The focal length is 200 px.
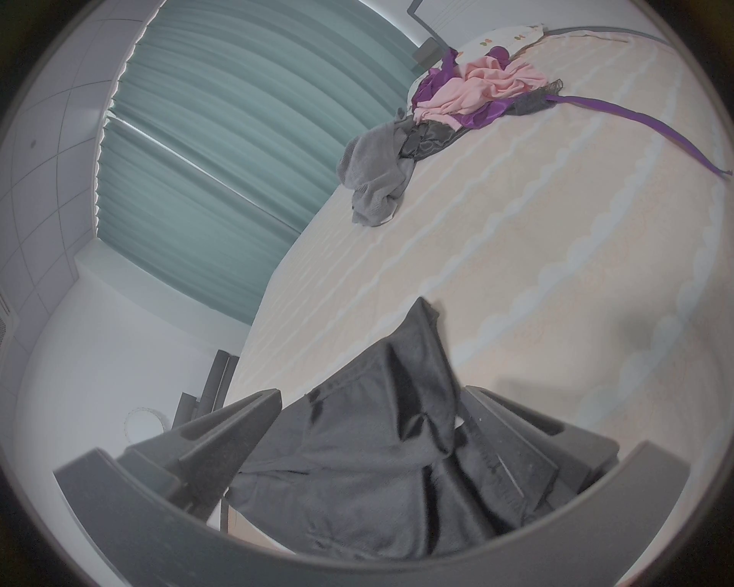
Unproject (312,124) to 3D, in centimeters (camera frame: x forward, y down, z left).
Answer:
(108.9, -118.0, 37.5)

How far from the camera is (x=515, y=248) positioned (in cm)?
13.1

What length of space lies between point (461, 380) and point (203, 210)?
212.7 centimetres

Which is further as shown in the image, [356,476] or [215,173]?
[215,173]

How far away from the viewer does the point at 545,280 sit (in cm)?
10.4

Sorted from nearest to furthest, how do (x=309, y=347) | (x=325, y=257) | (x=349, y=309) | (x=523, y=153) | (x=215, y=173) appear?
(x=523, y=153) < (x=349, y=309) < (x=309, y=347) < (x=325, y=257) < (x=215, y=173)

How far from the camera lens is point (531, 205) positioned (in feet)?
0.43

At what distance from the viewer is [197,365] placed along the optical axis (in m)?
1.82

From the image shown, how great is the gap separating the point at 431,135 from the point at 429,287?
33.9cm

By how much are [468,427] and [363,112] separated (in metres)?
1.65

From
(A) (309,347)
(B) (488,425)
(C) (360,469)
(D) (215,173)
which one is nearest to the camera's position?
(B) (488,425)

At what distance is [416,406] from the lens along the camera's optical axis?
125 mm

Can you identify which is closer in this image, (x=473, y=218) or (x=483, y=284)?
(x=483, y=284)

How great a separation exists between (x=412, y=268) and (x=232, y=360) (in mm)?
2657

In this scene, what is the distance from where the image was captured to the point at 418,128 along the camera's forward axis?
0.34 m

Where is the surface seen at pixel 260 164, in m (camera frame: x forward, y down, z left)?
(1.228, -0.981, 0.803)

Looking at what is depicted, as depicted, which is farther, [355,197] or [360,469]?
[355,197]

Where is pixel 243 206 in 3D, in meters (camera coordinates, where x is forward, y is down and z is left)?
(1.425, -0.740, 1.035)

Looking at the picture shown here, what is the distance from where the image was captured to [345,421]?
0.16 meters

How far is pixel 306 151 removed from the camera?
4.011ft

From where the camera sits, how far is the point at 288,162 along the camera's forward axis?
125.8cm

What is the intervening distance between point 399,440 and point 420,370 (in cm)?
5.1

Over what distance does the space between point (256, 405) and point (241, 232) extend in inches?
77.76
